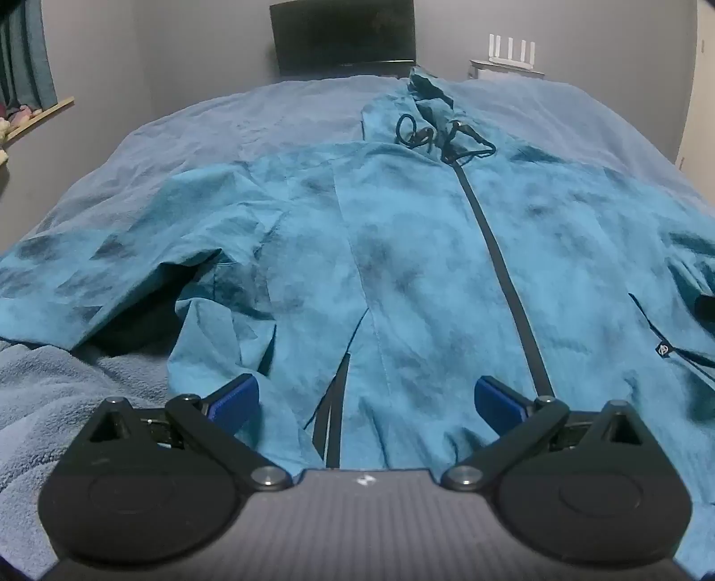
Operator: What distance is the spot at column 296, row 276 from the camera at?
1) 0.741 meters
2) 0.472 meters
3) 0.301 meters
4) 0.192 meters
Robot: 3)
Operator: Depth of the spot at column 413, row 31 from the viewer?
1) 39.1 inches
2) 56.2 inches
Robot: 2)
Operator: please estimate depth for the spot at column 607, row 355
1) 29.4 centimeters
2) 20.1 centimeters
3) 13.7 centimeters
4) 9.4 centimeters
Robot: 2)
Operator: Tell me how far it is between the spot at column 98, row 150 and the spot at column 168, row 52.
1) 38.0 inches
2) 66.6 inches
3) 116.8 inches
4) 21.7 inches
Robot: 1)
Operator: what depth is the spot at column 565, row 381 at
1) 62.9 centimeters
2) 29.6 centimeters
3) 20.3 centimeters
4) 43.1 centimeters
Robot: 3)
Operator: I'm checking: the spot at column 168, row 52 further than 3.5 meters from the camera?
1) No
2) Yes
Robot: 1)
